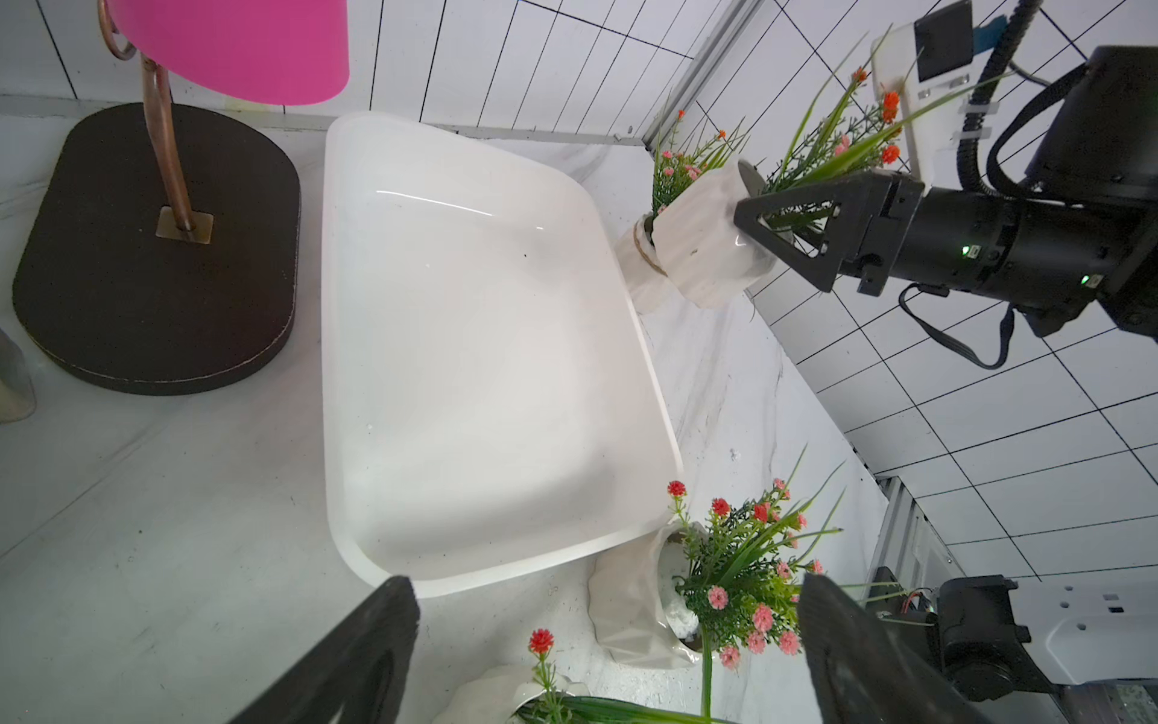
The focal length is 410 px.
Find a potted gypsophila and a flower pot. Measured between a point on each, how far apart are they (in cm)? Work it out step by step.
Potted gypsophila: at (657, 622), depth ≈ 26.3 cm
Flower pot: at (713, 262), depth ≈ 31.1 cm
Difference across the image ≈ 23.4 cm
Depth difference = 31.1 − 26.3 = 4.8 cm
Distance = √(difference across the image² + depth difference²) = √(23.4² + 4.8²) = 23.9 cm
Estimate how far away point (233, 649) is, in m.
0.21
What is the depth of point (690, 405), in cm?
49.2
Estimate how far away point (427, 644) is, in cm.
25.7
